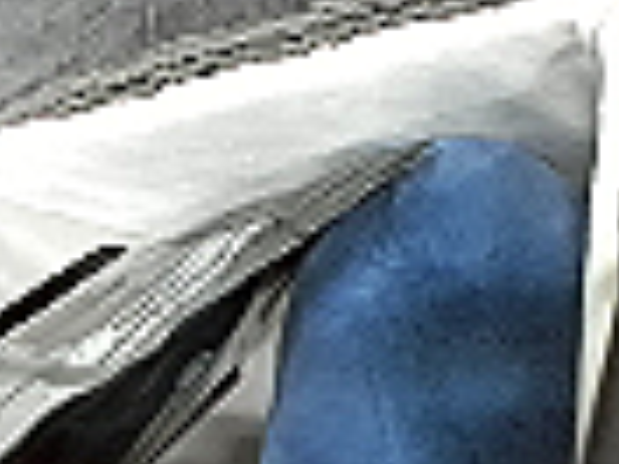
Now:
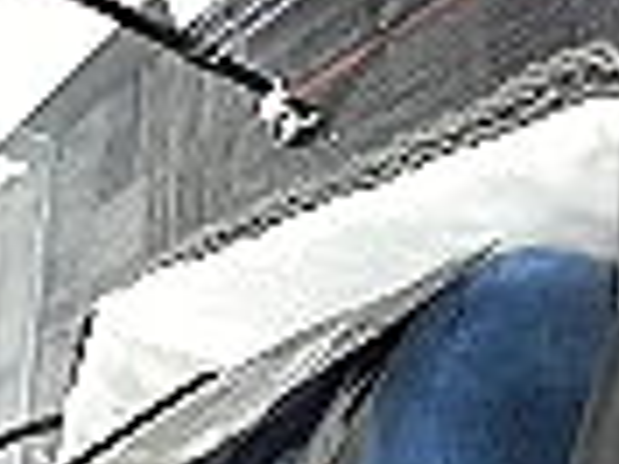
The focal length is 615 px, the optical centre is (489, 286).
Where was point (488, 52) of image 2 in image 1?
out of view
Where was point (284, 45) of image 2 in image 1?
out of view
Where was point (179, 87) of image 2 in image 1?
out of view
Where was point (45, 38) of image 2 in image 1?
out of view
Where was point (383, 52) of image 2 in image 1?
out of view
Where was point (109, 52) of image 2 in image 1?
out of view
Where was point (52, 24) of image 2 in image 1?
out of view
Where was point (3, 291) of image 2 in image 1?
out of view
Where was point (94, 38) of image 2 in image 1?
out of view
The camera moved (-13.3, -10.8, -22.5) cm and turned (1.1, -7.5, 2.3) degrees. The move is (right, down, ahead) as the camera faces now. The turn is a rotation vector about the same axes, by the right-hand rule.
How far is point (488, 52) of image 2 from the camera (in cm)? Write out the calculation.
In image 1: out of view, so can't triangulate
Depth by eye ≈ 79.1 cm
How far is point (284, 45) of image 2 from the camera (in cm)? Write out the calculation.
In image 1: out of view, so can't triangulate
Depth by eye ≈ 108.0 cm
